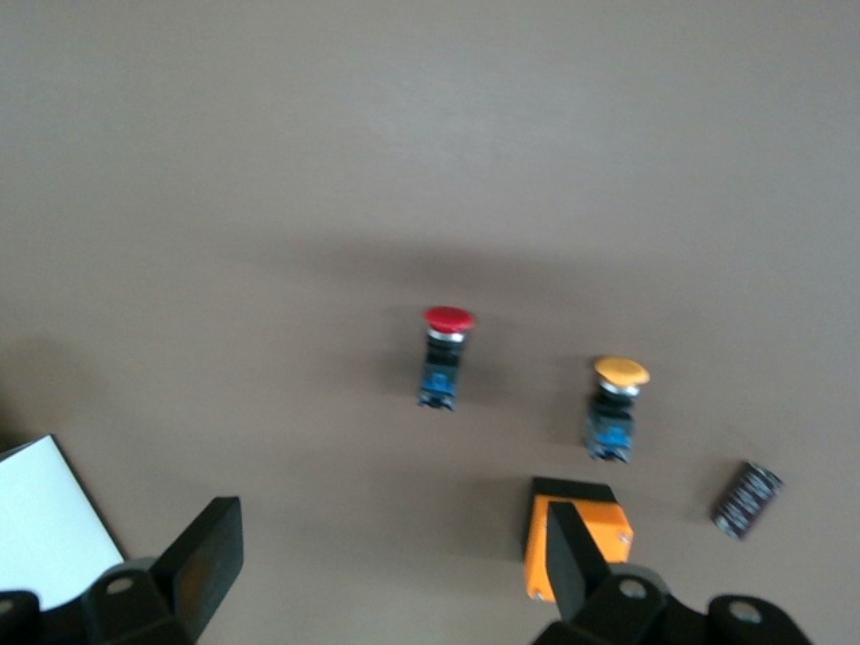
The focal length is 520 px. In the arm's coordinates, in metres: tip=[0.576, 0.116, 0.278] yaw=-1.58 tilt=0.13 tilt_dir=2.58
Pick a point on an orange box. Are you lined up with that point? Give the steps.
Orange box: pixel (612, 530)
Where the gripper would land: (438, 329)
Error right in the picture ≈ 0.136 m
Error up in the picture ≈ -0.158 m
Picture right, in the arm's axes = (cos(yaw), sin(yaw)) = (cos(-1.58), sin(-1.58)) = (-0.009, -1.000)
Picture up, in the arm's axes = (-sin(yaw), cos(yaw)) = (1.000, -0.009)
Move = error right * picture right + error up * picture up = 0.136 * (-0.009, -1.000) + (-0.158) * (1.000, -0.009) = (-0.159, -0.135) m
Goal = tip + move = (0.576, 0.116) + (-0.159, -0.135) = (0.417, -0.019) m
Distance to move = sqrt((-0.159)^2 + (-0.135)^2) = 0.209 m
Lined up (within 0.02 m)? 0.209 >= 0.02, so no
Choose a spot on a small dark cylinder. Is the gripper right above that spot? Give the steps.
Small dark cylinder: pixel (742, 499)
Where the gripper would land: (438, 329)
Error right in the picture ≈ 0.257 m
Error up in the picture ≈ -0.154 m
Picture right, in the arm's axes = (cos(yaw), sin(yaw)) = (cos(-1.58), sin(-1.58)) = (-0.009, -1.000)
Picture up, in the arm's axes = (-sin(yaw), cos(yaw)) = (1.000, -0.009)
Move = error right * picture right + error up * picture up = 0.257 * (-0.009, -1.000) + (-0.154) * (1.000, -0.009) = (-0.156, -0.256) m
Goal = tip + move = (0.576, 0.116) + (-0.156, -0.256) = (0.420, -0.140) m
Distance to move = sqrt((-0.156)^2 + (-0.256)^2) = 0.300 m
Lined up (within 0.02 m)? 0.300 >= 0.02, so no
